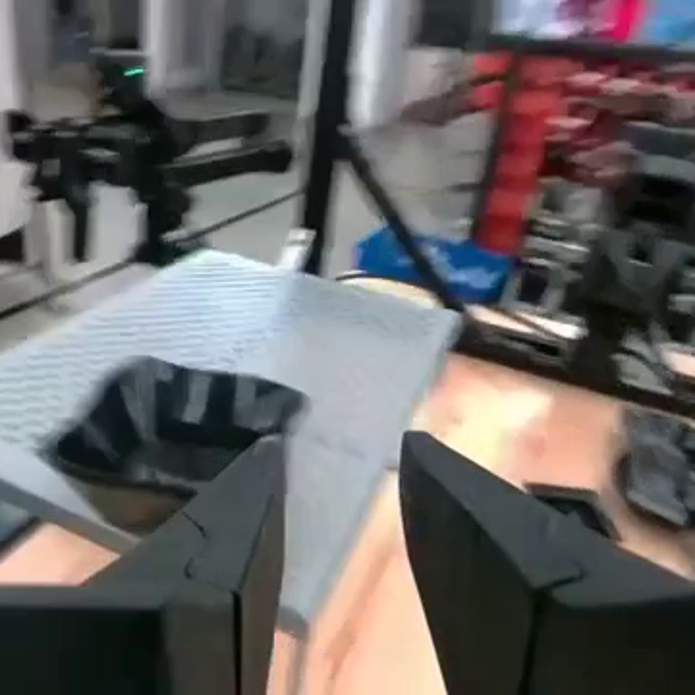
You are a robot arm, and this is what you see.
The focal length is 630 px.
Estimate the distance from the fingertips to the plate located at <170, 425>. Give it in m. 0.194 meters
